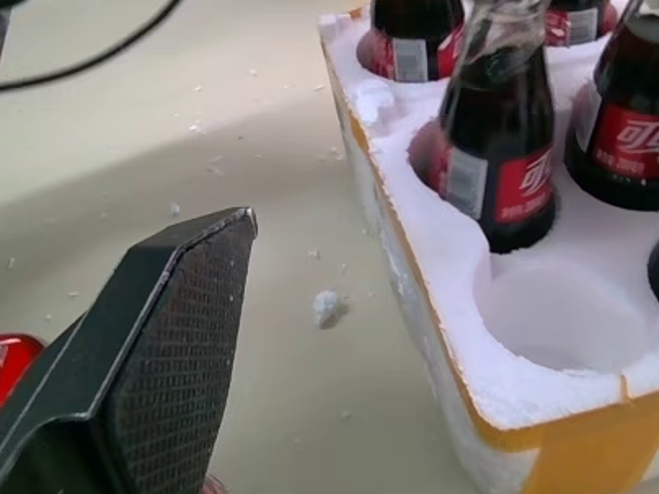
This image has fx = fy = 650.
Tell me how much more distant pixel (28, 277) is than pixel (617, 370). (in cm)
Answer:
19.1 cm farther.
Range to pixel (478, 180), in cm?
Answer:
24.5 cm.
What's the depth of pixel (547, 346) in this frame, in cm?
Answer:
About 23.5 cm.
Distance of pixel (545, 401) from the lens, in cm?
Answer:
18.7 cm from the camera.
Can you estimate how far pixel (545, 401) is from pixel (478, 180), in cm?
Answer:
roughly 9.2 cm
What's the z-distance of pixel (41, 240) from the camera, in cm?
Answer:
Roughly 40.0 cm from the viewpoint.
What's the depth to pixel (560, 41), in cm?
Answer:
Pixel (560, 41) sits about 31.1 cm away.
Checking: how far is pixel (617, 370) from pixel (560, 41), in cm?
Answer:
Roughly 18.8 cm in a straight line.
